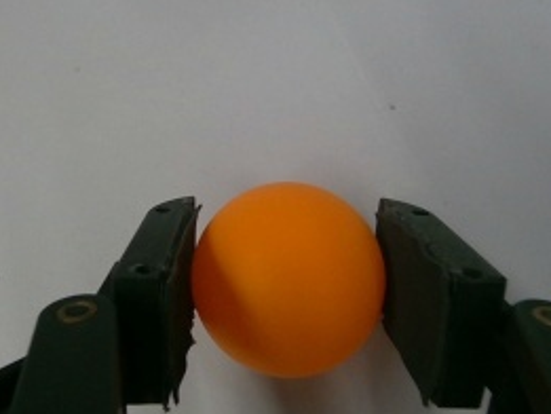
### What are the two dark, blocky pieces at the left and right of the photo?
They are the fingers of the gripper.

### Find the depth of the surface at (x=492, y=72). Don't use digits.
thirteen centimetres

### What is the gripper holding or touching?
It has a smooth orange ball between its two fingers.

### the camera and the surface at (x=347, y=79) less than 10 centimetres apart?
no

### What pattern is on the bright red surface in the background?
The surface is plain whitish grey, not red.

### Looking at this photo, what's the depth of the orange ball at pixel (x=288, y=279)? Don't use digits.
eight centimetres

